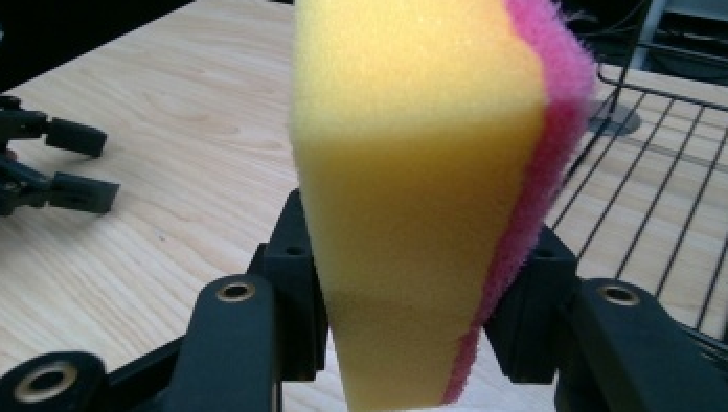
Q1. What's the z-distance of pixel <11, 293> from the camera in cm?
A1. 28.3 centimeters

Q2. Work out how far pixel <304, 410> is from the camera's viewpoint. I need it in cm.
A2. 21.3 centimeters

Q3. I need the depth offset of pixel <664, 57> relative to pixel <622, 298>, please. I need it in cm.
A3. 151.7 centimeters

Q4. What is the depth value of pixel <226, 339> in cm?
A4. 6.0 centimeters

